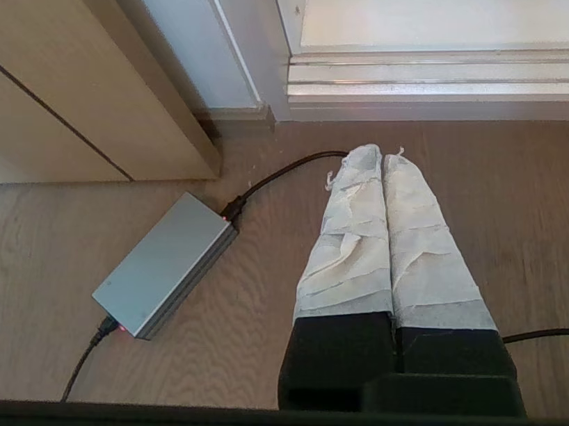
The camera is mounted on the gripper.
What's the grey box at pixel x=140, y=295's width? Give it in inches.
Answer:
Somewhere near 4.3 inches.
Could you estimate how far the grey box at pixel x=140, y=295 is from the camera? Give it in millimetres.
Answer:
I'd estimate 659 millimetres.
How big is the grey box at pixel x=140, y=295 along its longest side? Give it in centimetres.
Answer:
Probably 20.4 centimetres.
